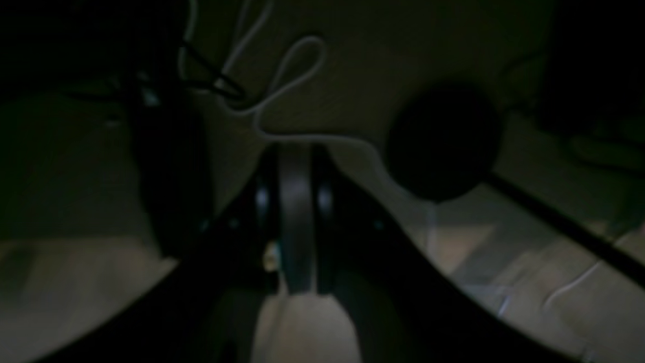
Seen from the camera, pixel (305, 48) lies at a depth of thirty-six centimetres.
The range offset of pixel (623, 130) beyond pixel (501, 37) is seven centimetres.
The scene depth at pixel (334, 75) is thirty-eight centimetres.
The depth of pixel (520, 39) is forty centimetres.
The photo places pixel (561, 182) at a depth of forty-nine centimetres.
